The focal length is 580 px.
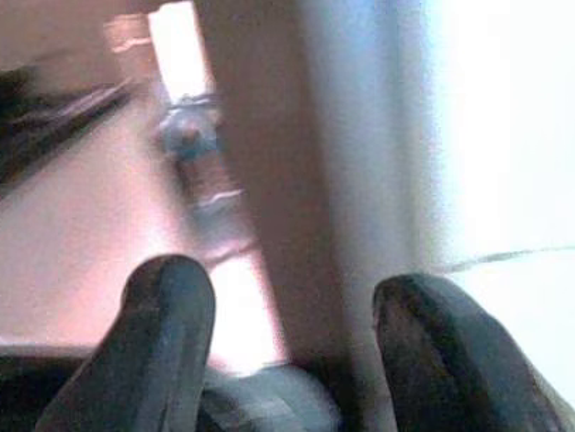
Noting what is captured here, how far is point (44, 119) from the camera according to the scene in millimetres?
911

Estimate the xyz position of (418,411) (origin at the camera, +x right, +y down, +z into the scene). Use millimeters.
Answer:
(19, 28, 82)

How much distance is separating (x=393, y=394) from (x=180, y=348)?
0.131ft

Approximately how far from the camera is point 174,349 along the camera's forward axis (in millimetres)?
73

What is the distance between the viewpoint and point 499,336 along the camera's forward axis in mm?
75

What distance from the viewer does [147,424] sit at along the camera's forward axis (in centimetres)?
6.0

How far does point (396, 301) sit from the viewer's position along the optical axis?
0.09 metres

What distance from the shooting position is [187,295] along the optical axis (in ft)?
0.28

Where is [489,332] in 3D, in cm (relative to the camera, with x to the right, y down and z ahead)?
(2.6, 1.5, 7.6)

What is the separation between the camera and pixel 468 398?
0.220ft

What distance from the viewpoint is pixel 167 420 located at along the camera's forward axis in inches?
2.49

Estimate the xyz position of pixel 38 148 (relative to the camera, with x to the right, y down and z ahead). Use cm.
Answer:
(-37.9, -10.3, 85.5)

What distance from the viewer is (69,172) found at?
885 mm
